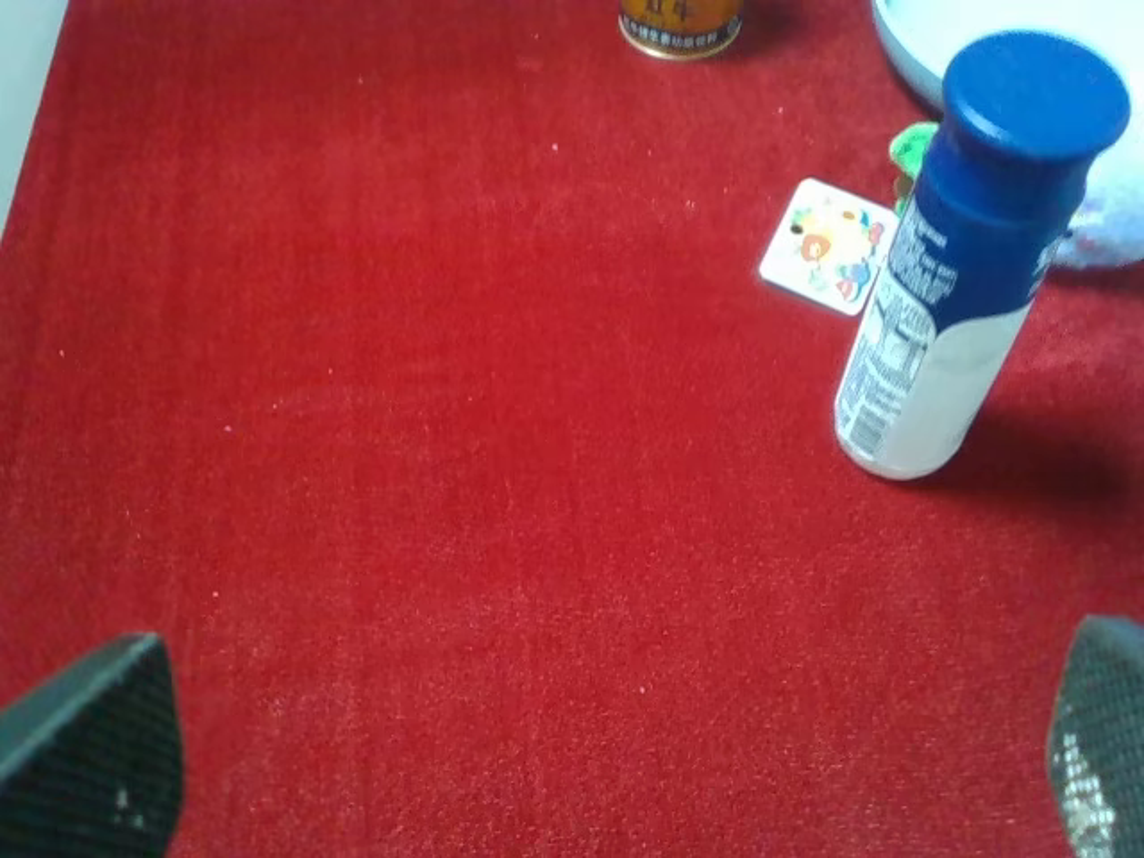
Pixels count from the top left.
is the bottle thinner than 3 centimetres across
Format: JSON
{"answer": false}
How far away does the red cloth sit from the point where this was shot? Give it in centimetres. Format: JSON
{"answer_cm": 45.6}
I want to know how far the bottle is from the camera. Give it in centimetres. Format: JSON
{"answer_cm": 29.4}
